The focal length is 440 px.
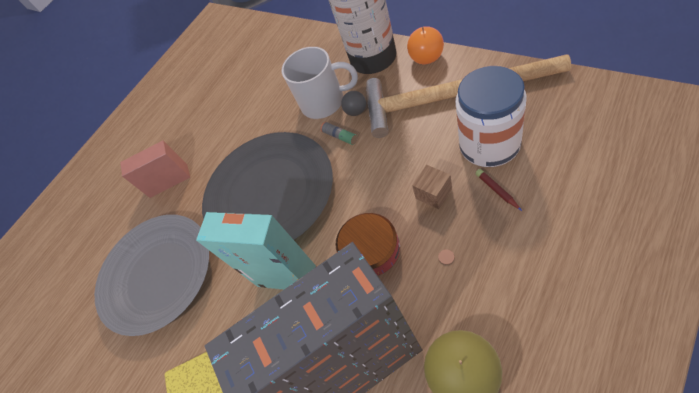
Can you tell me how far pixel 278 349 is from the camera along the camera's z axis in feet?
1.176

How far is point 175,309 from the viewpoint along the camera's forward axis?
2.095ft

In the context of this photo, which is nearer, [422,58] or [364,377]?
[364,377]

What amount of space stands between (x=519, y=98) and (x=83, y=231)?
74.4 centimetres

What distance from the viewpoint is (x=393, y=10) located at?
2045 mm

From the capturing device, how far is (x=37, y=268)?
76.9cm

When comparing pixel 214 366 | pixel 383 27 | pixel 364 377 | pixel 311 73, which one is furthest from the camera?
pixel 311 73

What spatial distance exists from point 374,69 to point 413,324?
452 millimetres

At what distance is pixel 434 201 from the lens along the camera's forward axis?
2.008ft

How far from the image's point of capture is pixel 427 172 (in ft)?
2.024

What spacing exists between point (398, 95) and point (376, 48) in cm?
9.7

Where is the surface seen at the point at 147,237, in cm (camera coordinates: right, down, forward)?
(-33.1, 6.7, 72.3)

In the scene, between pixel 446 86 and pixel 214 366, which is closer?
pixel 214 366

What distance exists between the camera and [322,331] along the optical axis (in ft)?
1.170

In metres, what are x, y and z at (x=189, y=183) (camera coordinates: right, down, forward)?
(-0.282, -0.023, 0.776)

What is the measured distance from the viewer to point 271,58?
890 millimetres

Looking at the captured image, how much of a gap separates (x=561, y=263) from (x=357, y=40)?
0.461 m
